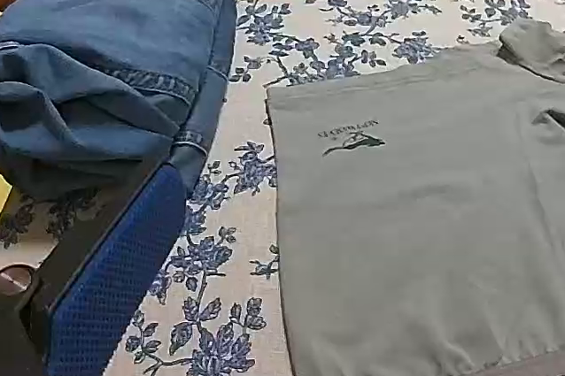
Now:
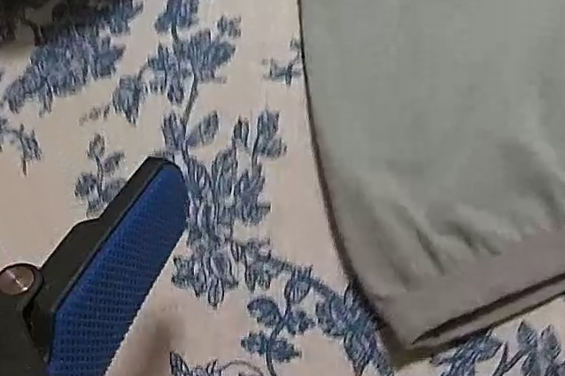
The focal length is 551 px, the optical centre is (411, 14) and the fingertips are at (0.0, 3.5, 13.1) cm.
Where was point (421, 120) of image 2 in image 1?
[357, 304]
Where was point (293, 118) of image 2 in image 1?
[271, 303]
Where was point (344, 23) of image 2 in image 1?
[309, 231]
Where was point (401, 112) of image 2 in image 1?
[344, 298]
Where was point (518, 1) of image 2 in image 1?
[443, 206]
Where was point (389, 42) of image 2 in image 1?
[339, 246]
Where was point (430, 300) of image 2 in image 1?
out of view
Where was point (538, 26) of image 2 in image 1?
[453, 228]
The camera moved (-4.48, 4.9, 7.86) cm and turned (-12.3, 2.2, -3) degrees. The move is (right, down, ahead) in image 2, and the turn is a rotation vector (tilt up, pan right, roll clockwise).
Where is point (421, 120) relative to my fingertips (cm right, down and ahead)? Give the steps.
Same point in image 1: (357, 304)
Lens distortion: too large to triangulate
Estimated depth ≈ 18.0 cm
Right of the camera = (x - centre x) * depth / focal length = (421 - 411) * 18.0 / 551 = 0.3 cm
Down from the camera = (y - centre y) * depth / focal length = (120 - 14) * 18.0 / 551 = 3.5 cm
From the fingertips = (right, down, depth) - fingertips = (0.3, 3.5, 18.0) - (0.0, 3.5, 13.1) = (0.3, 0.0, 4.9) cm
Is that point where the fingertips would close? no
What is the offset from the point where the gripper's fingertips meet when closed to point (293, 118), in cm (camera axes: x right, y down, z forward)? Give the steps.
Same point in image 1: (271, 303)
Lens distortion: too large to triangulate
Estimated depth ≈ 17.6 cm
Right of the camera ≈ -3.9 cm
Down from the camera ≈ 3.4 cm
From the fingertips = (right, down, depth) - fingertips = (-3.9, 3.4, 17.6) - (0.0, 3.5, 13.1) = (-3.9, -0.1, 4.5) cm
Is that point where the fingertips would close? no
